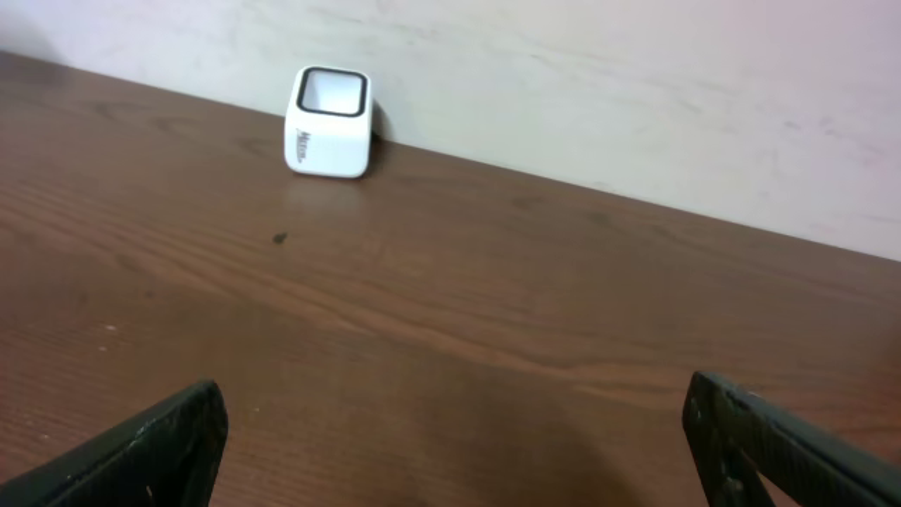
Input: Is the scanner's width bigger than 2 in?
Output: Yes.
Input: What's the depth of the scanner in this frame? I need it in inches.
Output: About 18.5 in.
